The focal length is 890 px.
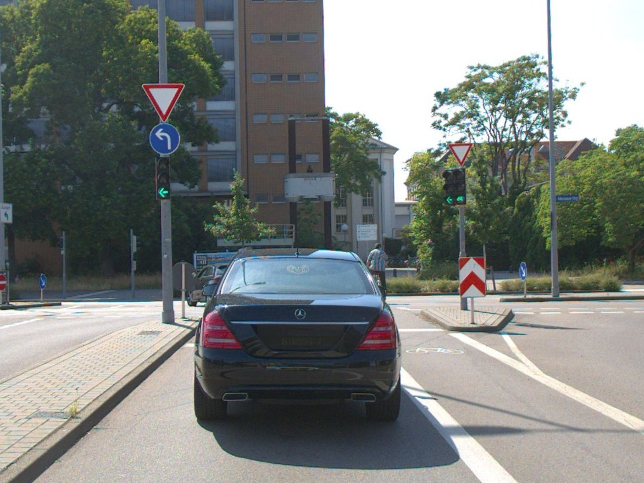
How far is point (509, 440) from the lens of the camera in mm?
7304

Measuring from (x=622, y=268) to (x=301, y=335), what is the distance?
48.2 m

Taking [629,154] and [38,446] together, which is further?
[629,154]

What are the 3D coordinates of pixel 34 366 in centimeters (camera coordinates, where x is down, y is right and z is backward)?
(159, -385, -1179)

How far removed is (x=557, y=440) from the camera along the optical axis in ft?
24.1

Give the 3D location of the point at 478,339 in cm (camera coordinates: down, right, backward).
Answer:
(163, 274, -1554)

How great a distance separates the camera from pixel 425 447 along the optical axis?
7.03m

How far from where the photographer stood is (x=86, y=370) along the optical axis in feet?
34.1

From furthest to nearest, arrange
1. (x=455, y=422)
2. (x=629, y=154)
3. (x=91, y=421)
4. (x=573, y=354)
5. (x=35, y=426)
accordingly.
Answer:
(x=629, y=154)
(x=573, y=354)
(x=455, y=422)
(x=91, y=421)
(x=35, y=426)

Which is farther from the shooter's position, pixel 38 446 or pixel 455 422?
pixel 455 422

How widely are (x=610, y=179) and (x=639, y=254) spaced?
12696mm

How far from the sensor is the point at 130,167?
67911mm

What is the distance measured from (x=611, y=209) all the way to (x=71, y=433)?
43.8 meters

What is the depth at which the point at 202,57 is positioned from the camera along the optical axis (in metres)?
64.3

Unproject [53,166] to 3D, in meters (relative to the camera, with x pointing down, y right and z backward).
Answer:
(-4.37, -16.42, -53.94)

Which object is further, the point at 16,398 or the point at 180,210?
the point at 180,210

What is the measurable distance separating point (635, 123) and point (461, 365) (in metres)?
42.7

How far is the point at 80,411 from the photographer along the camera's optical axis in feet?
24.9

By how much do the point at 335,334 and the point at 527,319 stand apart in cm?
1309

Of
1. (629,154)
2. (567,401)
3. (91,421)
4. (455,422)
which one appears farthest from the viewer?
(629,154)

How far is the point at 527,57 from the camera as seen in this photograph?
241ft

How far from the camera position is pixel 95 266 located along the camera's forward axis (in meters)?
66.3

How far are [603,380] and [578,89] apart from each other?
215ft
